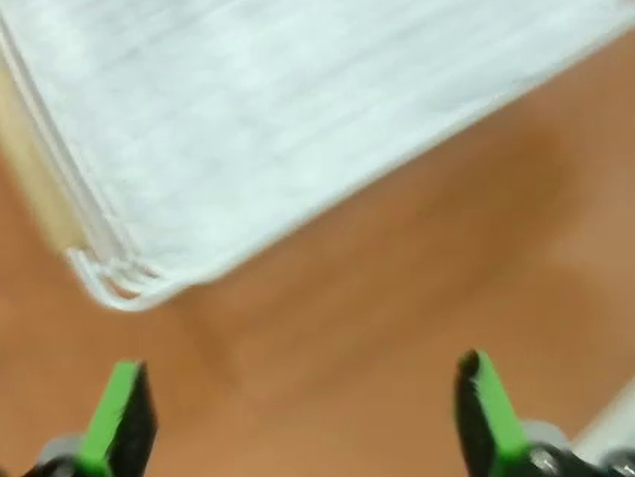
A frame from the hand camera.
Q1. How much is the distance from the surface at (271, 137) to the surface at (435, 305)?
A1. About 15.3 cm.

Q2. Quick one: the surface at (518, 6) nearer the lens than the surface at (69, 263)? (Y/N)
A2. N

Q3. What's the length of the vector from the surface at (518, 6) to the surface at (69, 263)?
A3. 36.7 cm or so.

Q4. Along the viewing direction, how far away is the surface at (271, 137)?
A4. Somewhere near 33.3 cm.

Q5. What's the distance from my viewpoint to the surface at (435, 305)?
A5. Roughly 35.4 cm.

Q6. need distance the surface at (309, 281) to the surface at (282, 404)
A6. Best guess: 8.0 cm.

